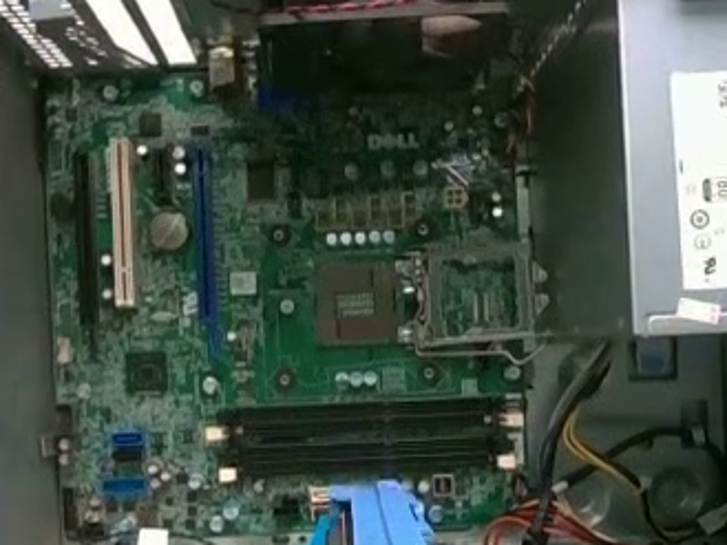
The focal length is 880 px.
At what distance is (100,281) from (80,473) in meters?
0.10

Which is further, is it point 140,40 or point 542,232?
point 542,232

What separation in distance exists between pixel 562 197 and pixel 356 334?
12.2cm

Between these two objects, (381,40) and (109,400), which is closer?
(381,40)

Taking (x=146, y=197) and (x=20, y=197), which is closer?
(x=20, y=197)

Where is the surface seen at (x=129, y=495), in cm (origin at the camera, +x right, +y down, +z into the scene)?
(-12.0, 11.5, 43.5)

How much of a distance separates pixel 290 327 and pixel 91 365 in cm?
10.4

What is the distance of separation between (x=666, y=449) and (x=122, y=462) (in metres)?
0.28

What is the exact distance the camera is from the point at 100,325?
445mm

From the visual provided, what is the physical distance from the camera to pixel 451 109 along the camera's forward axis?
465 mm

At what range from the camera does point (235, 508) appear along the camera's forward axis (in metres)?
0.43

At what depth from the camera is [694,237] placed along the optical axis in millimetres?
320

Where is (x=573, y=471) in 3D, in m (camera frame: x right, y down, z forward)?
(0.110, 0.105, 0.455)

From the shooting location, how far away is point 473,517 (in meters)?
0.44

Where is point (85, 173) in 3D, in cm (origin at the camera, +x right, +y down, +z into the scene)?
(-14.2, -5.0, 44.6)

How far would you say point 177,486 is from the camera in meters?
0.44

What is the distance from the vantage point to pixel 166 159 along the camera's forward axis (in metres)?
0.45

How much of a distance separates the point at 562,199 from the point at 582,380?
9.6 centimetres

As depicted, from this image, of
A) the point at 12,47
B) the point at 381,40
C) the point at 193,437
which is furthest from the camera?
the point at 193,437

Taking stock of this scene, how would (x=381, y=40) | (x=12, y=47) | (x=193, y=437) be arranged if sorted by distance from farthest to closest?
(x=193, y=437) > (x=12, y=47) > (x=381, y=40)

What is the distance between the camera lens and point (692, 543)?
0.44 m

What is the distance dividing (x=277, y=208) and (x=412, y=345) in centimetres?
9.9

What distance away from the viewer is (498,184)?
1.508 ft
